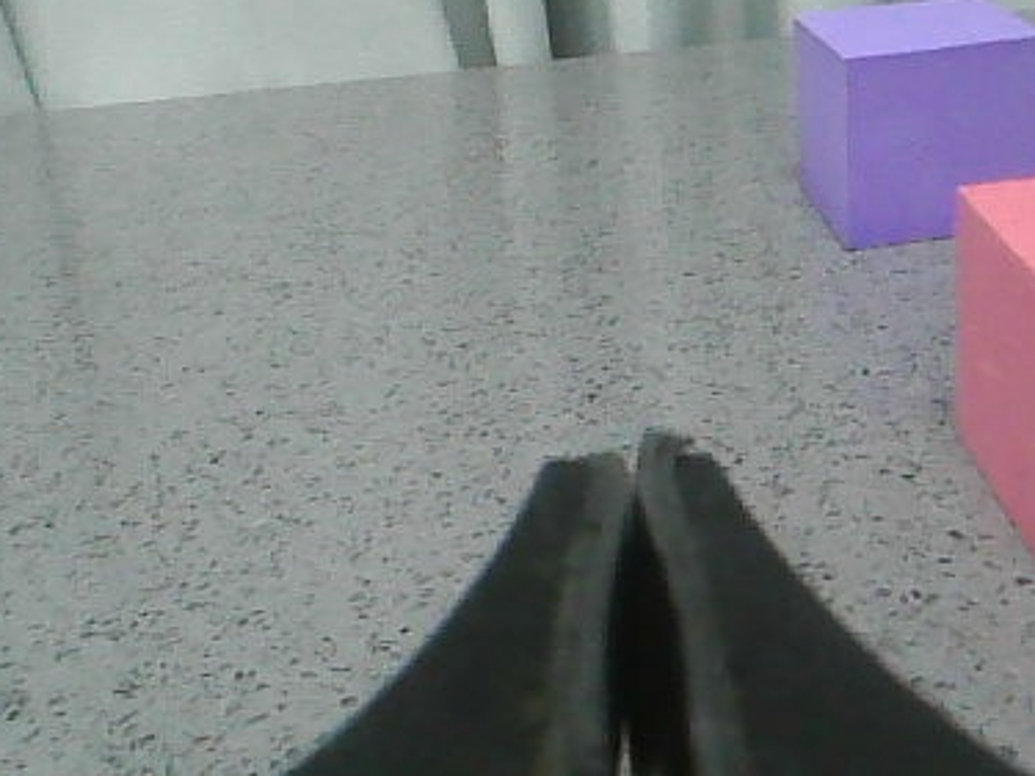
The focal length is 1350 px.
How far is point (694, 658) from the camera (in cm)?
8.0
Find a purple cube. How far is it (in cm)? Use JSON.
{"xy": [920, 98], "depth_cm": 39.0}
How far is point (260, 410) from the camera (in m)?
0.343
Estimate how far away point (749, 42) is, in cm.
65.2
